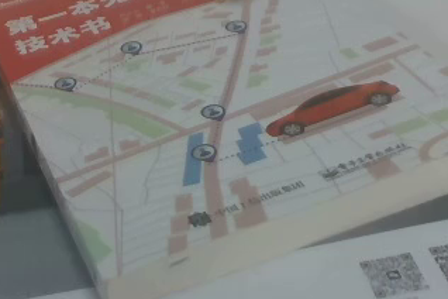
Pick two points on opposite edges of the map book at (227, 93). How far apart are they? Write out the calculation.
Real size ~ 18.0 cm
Edge pixels: (39, 160), (409, 29)
Apparent size = sqrt((409 - 39)**2 + (160 - 29)**2) = 393 px
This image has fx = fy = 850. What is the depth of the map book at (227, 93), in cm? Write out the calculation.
Depth = focal length * real size / apparent size = 850 * 18.0 / 393 = 38.9 cm
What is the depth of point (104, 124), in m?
0.362
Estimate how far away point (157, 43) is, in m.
0.409
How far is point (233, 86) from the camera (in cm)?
37.2
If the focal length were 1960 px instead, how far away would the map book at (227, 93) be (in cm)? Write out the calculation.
Depth = focal length * real size / apparent size = 1960 * 18.0 / 393 = 89.8 cm
